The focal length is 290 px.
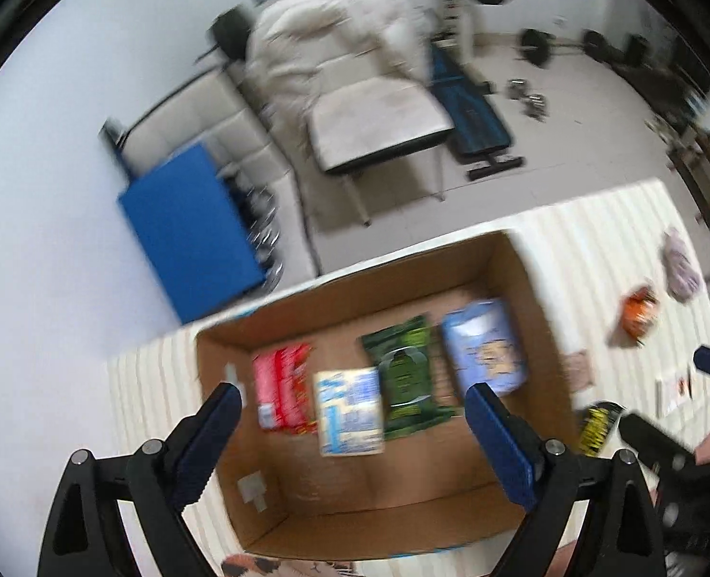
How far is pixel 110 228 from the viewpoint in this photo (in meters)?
0.546

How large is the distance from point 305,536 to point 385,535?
3.53 inches

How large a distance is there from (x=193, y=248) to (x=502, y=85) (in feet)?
5.742

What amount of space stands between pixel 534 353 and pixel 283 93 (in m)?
1.084

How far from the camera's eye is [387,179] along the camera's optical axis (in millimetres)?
1236

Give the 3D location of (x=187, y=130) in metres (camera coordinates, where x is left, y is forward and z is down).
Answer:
(0.453, 0.619, -0.438)

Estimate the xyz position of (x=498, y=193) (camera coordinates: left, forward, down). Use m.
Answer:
(-0.611, 1.094, -0.407)

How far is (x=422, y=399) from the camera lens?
27.4 cm

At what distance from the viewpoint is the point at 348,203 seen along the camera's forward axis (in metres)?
1.246

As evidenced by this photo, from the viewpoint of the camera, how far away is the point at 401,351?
29.1cm

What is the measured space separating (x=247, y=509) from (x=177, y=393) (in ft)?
0.775

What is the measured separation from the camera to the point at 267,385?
32.7 centimetres

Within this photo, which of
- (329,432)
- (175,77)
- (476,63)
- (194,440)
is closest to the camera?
(194,440)

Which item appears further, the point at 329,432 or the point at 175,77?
the point at 175,77

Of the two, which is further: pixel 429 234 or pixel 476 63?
pixel 476 63

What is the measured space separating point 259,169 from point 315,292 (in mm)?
691

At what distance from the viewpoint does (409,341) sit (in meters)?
0.294

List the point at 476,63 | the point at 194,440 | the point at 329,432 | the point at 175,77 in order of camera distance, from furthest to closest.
the point at 476,63 > the point at 175,77 > the point at 329,432 > the point at 194,440

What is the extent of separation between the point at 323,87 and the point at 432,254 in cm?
96.8

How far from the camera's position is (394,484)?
27.3 cm

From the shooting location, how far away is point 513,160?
3.556 ft

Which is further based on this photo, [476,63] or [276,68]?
[476,63]

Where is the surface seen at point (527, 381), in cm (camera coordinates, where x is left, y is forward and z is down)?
(-17.7, 25.2, 9.4)
